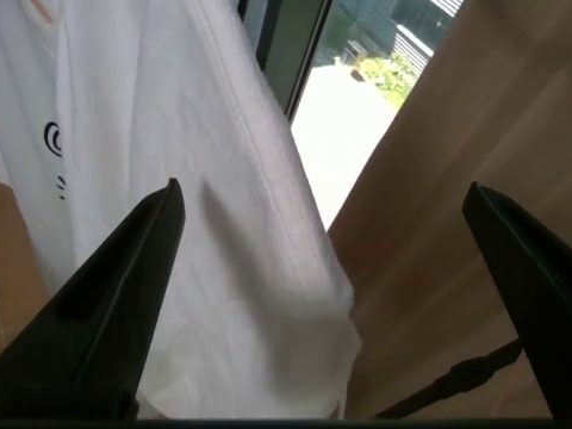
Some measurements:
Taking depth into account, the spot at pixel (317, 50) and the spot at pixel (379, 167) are 61.1 cm apart.
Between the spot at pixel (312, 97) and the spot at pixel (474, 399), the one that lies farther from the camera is the spot at pixel (312, 97).
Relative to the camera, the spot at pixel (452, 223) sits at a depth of 67.0 cm.
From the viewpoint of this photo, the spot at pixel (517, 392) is 66.4 cm away.
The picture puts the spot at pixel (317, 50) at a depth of 122.0 cm.
